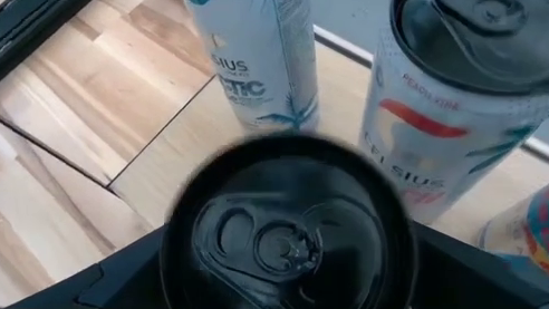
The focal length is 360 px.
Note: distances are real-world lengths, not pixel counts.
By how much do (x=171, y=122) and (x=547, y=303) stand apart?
0.268 metres

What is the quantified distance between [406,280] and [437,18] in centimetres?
7.2

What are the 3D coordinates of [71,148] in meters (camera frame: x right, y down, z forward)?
(-0.198, -0.005, 0.347)

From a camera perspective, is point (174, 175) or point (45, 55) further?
point (45, 55)

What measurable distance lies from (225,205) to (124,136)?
292 mm

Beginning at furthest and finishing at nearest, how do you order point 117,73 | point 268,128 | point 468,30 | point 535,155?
point 117,73 > point 535,155 > point 268,128 > point 468,30

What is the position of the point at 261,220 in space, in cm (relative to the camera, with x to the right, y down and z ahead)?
(-0.3, 1.5, 8.4)

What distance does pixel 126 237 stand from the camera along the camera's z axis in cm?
30.0

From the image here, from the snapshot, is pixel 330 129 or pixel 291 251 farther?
pixel 330 129

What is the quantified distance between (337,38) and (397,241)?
296mm

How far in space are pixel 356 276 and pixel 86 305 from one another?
54 mm

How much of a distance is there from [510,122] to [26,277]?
0.357 metres

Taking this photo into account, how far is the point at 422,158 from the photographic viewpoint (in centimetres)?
12.7

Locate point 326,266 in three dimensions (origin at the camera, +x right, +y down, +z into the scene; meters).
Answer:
(0.011, 0.025, 0.080)

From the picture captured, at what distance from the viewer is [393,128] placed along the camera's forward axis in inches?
4.93

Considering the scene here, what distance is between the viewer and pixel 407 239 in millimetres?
80

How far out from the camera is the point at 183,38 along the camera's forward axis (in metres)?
0.389

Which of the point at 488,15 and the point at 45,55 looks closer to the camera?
the point at 488,15

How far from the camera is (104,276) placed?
0.067 metres

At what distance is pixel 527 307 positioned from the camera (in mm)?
60

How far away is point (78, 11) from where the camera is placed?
1.411ft

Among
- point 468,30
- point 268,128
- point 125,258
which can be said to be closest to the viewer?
point 125,258

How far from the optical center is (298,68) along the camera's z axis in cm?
18.9
